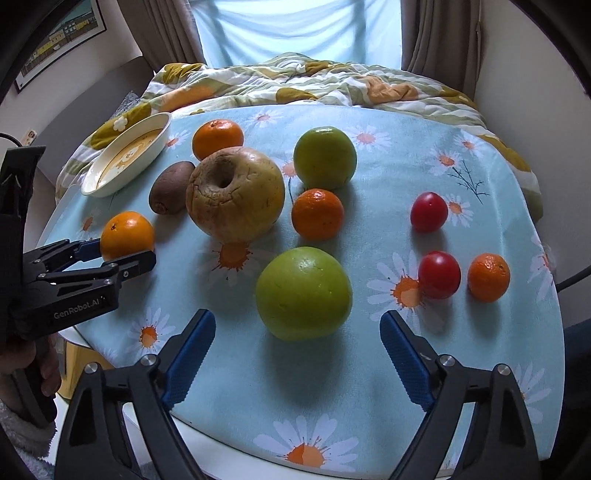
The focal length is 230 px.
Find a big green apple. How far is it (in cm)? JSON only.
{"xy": [304, 294], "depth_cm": 10.4}
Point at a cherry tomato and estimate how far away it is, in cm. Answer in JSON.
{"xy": [440, 276], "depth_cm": 12.3}
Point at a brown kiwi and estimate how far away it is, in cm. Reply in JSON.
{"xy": [167, 194], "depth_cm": 18.4}
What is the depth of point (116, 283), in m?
0.113
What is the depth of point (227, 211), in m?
0.133
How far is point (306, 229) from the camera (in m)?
0.154
